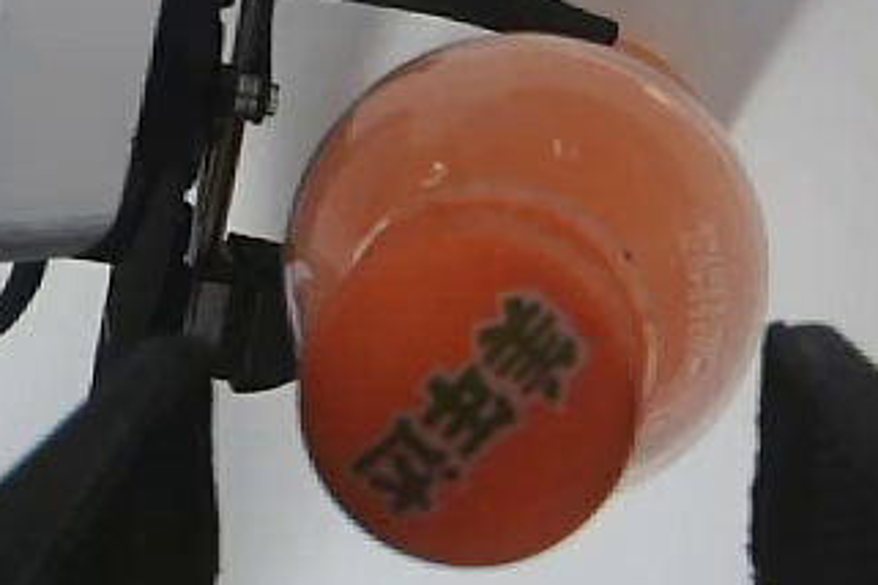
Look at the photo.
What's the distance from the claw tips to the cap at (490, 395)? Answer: 0.5 in
